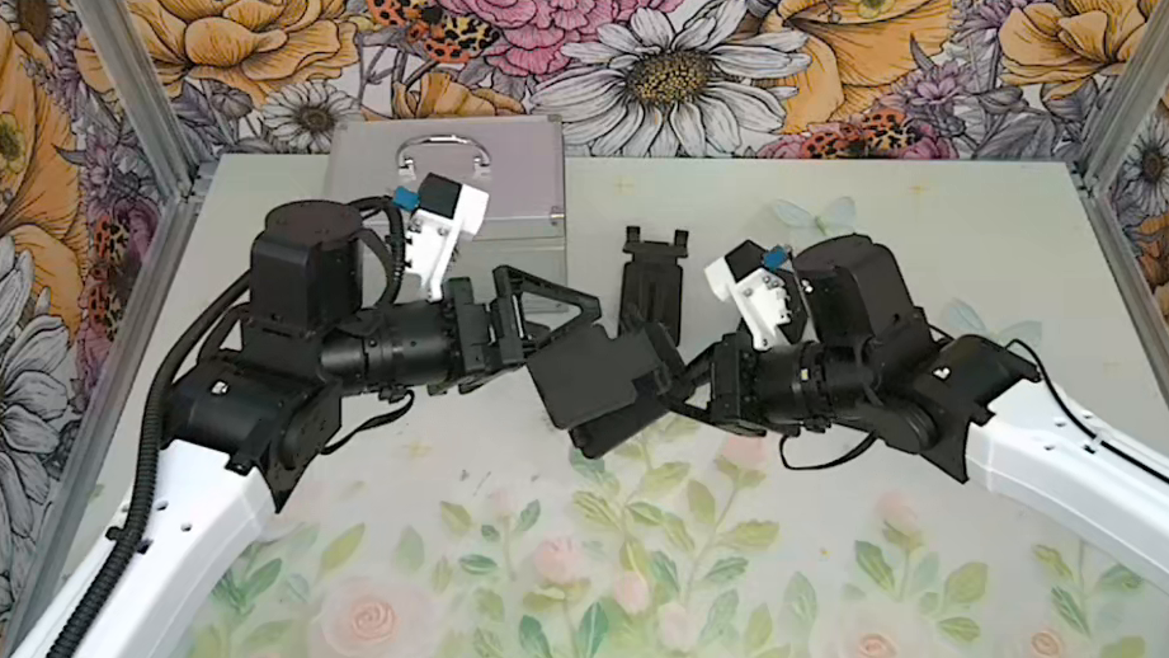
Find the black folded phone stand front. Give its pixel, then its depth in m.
(653, 286), 1.029 m
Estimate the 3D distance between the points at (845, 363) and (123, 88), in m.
0.904
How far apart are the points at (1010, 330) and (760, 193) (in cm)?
33.9
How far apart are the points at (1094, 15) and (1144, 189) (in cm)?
23.4
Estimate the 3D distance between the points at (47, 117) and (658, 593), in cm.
77.3
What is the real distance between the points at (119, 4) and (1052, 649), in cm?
115.5
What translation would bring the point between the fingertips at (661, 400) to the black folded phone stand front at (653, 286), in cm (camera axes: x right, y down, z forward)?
0.5, -8.5, 24.2
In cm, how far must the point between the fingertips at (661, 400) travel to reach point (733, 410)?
11.0
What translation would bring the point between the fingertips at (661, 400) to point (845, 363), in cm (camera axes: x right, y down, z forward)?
12.0, -4.3, -11.7
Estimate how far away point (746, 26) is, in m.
1.117
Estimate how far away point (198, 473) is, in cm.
50.2
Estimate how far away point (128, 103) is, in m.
1.155
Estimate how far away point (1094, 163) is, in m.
1.262
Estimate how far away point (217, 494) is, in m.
0.493
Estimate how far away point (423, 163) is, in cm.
101.0
